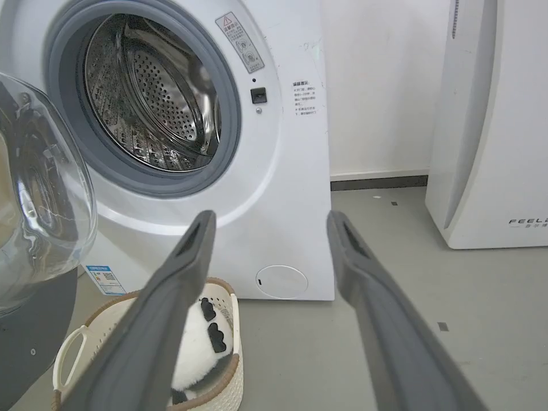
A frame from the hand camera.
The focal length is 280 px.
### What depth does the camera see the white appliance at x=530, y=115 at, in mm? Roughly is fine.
497 millimeters

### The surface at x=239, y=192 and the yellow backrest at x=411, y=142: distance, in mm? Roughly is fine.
I'd need a view that shows the yellow backrest, and this one doesn't.

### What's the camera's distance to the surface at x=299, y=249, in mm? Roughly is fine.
551 millimeters

